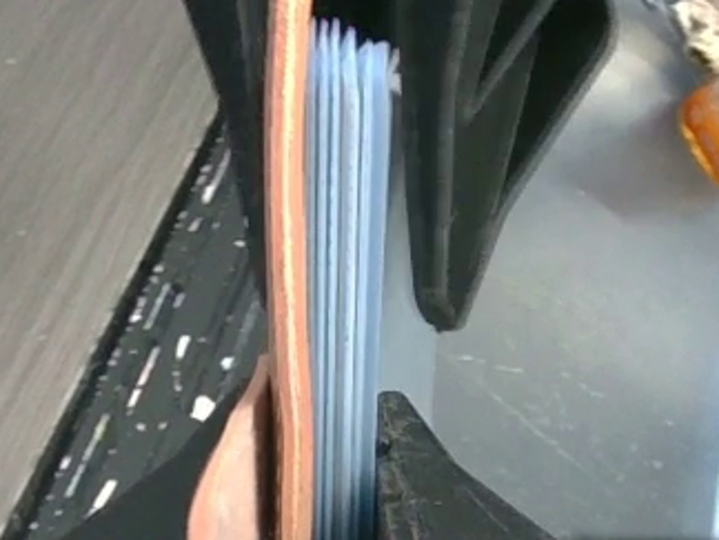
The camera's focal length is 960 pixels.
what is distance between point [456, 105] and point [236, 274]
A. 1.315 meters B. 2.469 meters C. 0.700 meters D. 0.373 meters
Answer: D. 0.373 meters
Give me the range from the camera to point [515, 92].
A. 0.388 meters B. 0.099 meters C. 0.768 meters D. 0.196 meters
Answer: D. 0.196 meters
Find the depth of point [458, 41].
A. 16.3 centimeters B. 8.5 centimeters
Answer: A. 16.3 centimeters
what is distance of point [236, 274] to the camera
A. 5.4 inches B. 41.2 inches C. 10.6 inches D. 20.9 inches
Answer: D. 20.9 inches
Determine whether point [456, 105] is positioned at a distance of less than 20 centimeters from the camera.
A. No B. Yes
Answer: B. Yes
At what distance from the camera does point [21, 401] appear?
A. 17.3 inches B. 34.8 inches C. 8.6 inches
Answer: A. 17.3 inches
